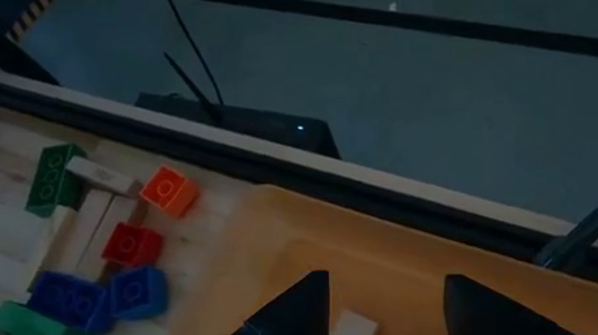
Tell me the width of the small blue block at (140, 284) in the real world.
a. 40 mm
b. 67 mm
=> a.
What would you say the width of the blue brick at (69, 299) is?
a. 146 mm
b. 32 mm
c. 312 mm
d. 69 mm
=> b.
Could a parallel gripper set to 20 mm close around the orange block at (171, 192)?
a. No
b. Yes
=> a.
